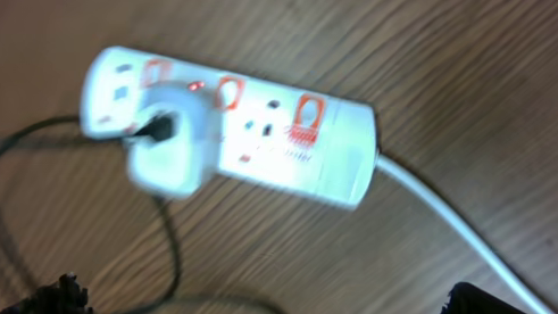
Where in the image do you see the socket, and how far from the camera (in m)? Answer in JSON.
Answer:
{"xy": [297, 132], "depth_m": 0.236}

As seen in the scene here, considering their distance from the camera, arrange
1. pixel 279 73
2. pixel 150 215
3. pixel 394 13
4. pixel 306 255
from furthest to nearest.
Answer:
pixel 150 215 > pixel 306 255 > pixel 279 73 > pixel 394 13

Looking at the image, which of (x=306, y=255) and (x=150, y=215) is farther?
(x=150, y=215)

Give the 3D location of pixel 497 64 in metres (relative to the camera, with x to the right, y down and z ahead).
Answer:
(0.134, -0.057, 0.229)

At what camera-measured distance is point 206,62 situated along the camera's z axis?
266 mm

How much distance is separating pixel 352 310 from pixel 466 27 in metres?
0.213

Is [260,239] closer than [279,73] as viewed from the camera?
No

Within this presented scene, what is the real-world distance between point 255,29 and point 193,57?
50 millimetres

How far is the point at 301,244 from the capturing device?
28.0 centimetres

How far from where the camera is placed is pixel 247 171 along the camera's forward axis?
0.251 m

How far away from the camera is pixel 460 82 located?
9.27 inches

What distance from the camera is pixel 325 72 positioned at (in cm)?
25.0

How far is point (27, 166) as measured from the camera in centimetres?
31.8

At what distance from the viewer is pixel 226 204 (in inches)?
11.27

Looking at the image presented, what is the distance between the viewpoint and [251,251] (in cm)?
29.1

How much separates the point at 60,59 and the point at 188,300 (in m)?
0.224

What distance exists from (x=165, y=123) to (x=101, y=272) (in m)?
0.193

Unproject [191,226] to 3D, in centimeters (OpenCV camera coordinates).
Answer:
(-7.1, 5.7, 29.7)
